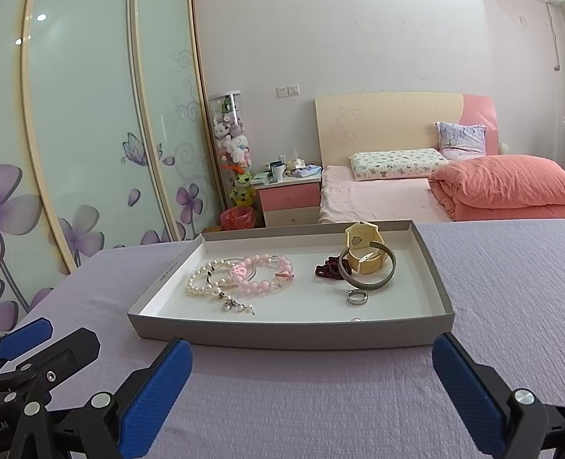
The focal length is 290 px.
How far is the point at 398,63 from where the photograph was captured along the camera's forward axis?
1.846 m

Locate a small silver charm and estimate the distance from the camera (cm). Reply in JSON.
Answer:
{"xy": [236, 307], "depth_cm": 31.4}

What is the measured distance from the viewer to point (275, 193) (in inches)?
80.92

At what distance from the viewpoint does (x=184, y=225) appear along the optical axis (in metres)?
1.848

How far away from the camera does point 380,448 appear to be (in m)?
0.140

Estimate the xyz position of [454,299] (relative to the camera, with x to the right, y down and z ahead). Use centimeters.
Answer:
(17.9, 7.1, 25.7)

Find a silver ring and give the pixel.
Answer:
(357, 297)

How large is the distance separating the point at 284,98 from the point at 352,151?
674 millimetres

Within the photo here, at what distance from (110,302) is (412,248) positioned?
443mm

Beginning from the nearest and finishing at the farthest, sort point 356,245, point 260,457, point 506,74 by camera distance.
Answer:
point 260,457 < point 356,245 < point 506,74

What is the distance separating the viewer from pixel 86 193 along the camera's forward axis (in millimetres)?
1060

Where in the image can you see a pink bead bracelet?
(262, 273)

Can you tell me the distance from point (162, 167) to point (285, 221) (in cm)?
95.8

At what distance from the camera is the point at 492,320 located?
0.215m

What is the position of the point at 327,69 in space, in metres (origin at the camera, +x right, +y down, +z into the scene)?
(0.315, -1.238, 1.970)

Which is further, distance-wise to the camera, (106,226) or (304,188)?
(304,188)

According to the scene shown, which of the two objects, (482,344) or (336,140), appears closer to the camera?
(482,344)

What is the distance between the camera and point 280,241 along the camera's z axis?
42.8cm

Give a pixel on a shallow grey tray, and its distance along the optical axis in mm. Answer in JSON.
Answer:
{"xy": [290, 337], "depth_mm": 232}

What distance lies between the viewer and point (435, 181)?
140.3 centimetres

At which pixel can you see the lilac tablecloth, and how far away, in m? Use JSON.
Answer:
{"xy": [548, 302], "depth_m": 0.206}

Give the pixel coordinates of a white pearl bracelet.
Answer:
(202, 284)

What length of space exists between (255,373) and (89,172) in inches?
50.08
